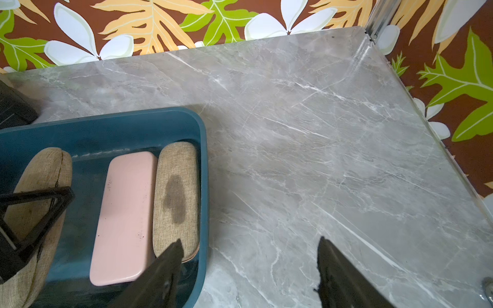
Report fingertip-to-pink case at 125,213 range.
=> 219 millimetres.
